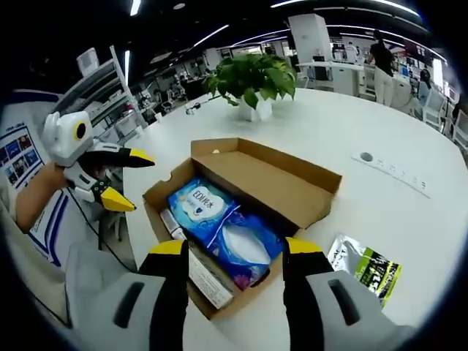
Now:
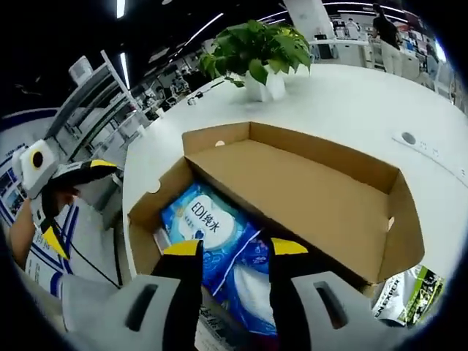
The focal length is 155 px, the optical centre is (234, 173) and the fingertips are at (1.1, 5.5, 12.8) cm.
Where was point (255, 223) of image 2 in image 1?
[238, 201]
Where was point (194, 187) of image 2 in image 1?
[194, 181]
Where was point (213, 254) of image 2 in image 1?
[208, 222]
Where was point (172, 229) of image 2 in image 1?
[176, 209]
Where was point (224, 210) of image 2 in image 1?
[217, 195]
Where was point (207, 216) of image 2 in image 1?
[205, 199]
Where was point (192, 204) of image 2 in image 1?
[193, 192]
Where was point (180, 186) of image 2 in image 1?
[185, 179]
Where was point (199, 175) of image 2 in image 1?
[201, 172]
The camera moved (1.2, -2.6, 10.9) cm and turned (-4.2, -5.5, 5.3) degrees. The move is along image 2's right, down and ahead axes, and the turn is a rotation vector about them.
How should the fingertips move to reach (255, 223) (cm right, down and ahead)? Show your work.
Match in image 1: (238, 201)
Lens distortion: small
With the camera's turn undone = (238, 201) rotated by (4.2, 5.5, -5.3) degrees = (255, 188)
Parallax in y = 188 - 223 = -35 px
Pixels from centre = 188 - 173 = 15 px
Depth = (focal length · move down - pixels from centre · move ahead) / parallax = (155 · (-2.6) - 15 · 10.9) / (-35) = (-403 - 163.5) / (-35) = -566.5 / (-35) = 16.2 cm
Right of the camera ≈ 2.3 cm
Down from the camera ≈ 5.6 cm
Offset = (right, down, depth) - fingertips = (2.3, 5.6, 16.2) - (1.1, 5.5, 12.8) = (1.2, 0.1, 3.4) cm
If I closed now, would that point be between the fingertips? no
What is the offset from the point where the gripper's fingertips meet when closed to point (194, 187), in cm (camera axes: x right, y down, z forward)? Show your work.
Match in image 1: (194, 181)
Lens distortion: small
With the camera's turn undone = (194, 181) rotated by (4.2, 5.5, -5.3) degrees = (210, 172)
Parallax in x = 210 - 194 = 16 px
Pixels from centre = 210 - 234 = -24 px
Depth = (focal length · move right - pixels from centre · move ahead) / parallax = (155 · 1.2 - (-24) · 10.9) / 16 = (186 - (-261.6)) / 16 = 447.6 / 16 = 28.0 cm
Right of the camera ≈ -7.6 cm
Down from the camera ≈ 2.7 cm
Offset = (right, down, depth) - fingertips = (-7.6, 2.7, 28.0) - (1.1, 5.5, 12.8) = (-8.7, -2.8, 15.2) cm
If I closed now, would that point be between the fingertips? no
